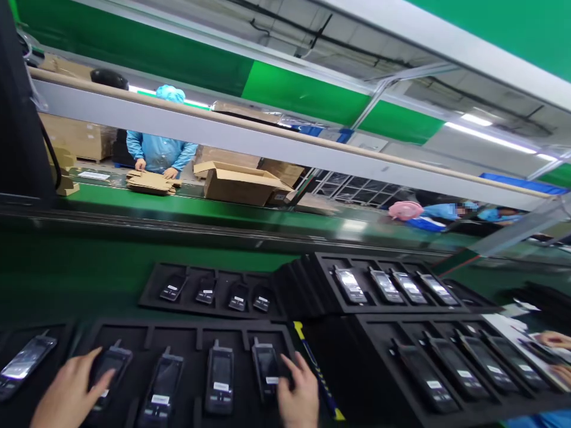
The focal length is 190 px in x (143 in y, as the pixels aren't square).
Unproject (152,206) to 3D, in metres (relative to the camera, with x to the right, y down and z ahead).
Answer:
(-0.984, -0.075, 1.211)

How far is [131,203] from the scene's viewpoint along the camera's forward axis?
1116 mm

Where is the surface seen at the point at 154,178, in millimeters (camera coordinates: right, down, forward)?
(-963, -369, 1214)

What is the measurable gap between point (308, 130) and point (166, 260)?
1.061 m

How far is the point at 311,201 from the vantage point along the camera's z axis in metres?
1.873

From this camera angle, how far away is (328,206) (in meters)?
1.958

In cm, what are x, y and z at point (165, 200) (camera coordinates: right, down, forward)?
(-85.8, -12.9, 121.6)

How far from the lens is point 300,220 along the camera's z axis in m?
2.040

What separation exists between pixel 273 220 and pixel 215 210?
1.872ft

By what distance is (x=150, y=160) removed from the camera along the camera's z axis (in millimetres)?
1302

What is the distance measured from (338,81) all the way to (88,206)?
1.765 m

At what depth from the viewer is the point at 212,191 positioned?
1331mm

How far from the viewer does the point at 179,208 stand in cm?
133.1

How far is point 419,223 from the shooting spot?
314.5 centimetres

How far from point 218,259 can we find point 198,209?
30.59 inches

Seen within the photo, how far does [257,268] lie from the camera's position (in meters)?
0.851
